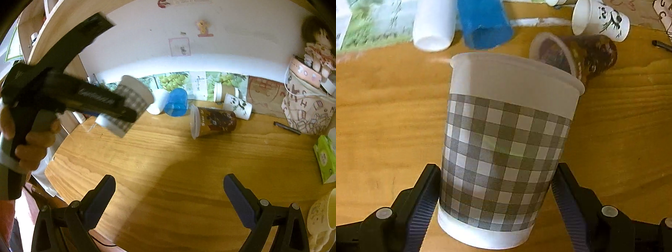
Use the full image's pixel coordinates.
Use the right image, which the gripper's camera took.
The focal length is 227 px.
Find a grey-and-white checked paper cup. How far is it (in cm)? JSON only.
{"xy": [504, 148], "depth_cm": 8.6}
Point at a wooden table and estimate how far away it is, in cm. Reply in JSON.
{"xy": [347, 144], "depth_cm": 28.3}
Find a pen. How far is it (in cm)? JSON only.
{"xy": [670, 49], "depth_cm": 34.8}
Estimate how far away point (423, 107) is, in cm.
30.6
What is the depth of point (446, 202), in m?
0.097
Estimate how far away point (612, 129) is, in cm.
29.8
